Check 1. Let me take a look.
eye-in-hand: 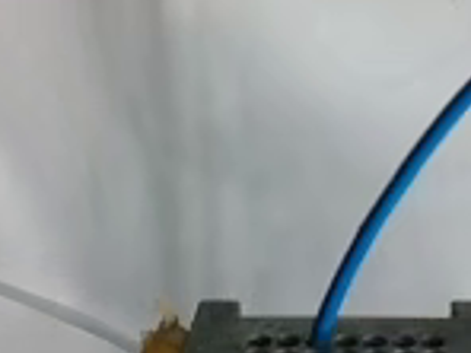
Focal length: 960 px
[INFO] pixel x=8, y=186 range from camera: 17.9 inches
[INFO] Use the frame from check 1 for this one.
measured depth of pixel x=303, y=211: 14.5 inches
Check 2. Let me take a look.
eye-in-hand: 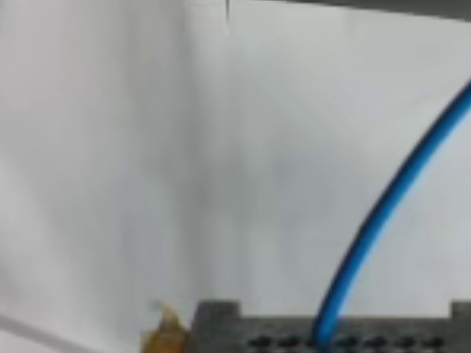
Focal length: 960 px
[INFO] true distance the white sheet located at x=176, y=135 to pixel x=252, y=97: 1.7 inches
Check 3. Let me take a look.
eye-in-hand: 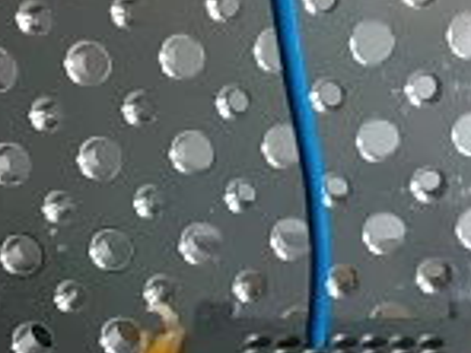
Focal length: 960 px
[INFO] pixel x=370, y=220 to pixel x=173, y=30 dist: 2.3 inches
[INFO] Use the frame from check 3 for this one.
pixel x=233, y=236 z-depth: 8.2 inches
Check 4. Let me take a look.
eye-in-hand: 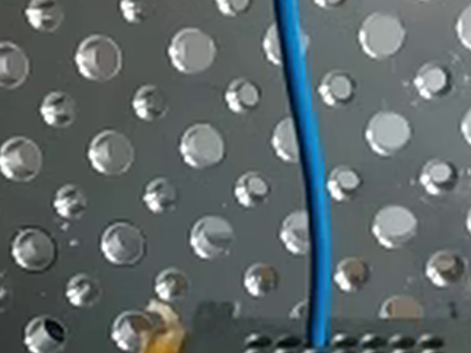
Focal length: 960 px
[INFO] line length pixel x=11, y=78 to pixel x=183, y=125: 1.5 inches
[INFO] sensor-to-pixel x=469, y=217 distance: 7.9 inches
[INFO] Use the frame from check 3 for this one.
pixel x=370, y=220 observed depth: 8.0 inches
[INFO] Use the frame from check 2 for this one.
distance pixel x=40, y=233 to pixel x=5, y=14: 4.0 inches
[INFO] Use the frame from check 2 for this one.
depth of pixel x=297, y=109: 14.4 inches
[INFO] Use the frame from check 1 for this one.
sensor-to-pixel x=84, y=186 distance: 16.9 inches
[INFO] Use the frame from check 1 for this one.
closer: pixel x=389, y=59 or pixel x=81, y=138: pixel x=389, y=59
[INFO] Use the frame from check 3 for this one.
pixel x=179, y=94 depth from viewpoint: 8.1 inches
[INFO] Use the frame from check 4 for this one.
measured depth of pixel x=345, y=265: 8.2 inches
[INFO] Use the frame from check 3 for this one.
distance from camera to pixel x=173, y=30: 8.1 inches
